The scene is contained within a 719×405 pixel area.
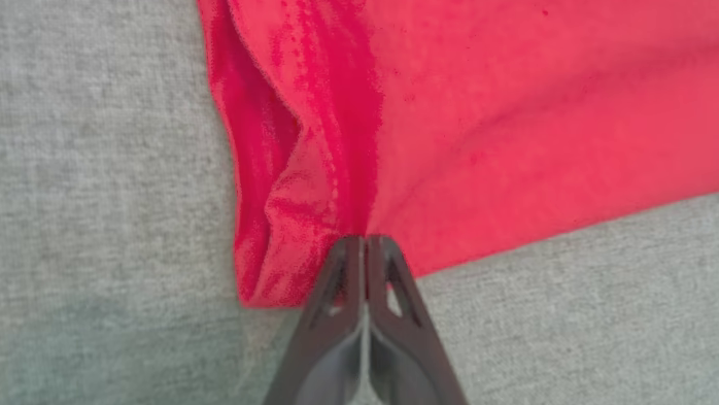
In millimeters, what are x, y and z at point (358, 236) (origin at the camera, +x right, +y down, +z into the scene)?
(0, 7, 101)

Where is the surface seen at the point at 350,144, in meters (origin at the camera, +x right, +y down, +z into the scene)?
(-0.002, -0.012, 0.107)

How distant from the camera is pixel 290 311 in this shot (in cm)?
10.0

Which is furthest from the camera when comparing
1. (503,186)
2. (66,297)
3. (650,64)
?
(650,64)

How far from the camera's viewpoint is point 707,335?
15.7cm

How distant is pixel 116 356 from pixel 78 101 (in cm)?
4.5

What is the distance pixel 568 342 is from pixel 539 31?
8.2 centimetres

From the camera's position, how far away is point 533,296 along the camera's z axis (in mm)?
127

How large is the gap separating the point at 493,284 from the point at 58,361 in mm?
93

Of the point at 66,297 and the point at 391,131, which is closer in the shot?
the point at 66,297

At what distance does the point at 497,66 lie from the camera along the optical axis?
0.416 ft

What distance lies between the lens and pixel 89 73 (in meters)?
0.09

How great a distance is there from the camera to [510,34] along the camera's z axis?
0.13m

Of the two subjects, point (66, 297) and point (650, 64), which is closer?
point (66, 297)

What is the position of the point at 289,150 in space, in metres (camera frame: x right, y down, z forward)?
(-0.014, -0.011, 0.103)

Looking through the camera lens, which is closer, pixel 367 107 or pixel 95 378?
pixel 95 378

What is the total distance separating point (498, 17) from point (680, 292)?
100mm

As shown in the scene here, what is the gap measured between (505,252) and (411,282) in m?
0.04

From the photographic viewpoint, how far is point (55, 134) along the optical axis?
8.6 cm

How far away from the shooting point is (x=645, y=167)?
15.3 cm

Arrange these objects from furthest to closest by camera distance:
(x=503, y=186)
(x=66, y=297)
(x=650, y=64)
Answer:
(x=650, y=64)
(x=503, y=186)
(x=66, y=297)

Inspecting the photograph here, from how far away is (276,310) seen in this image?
3.88 inches
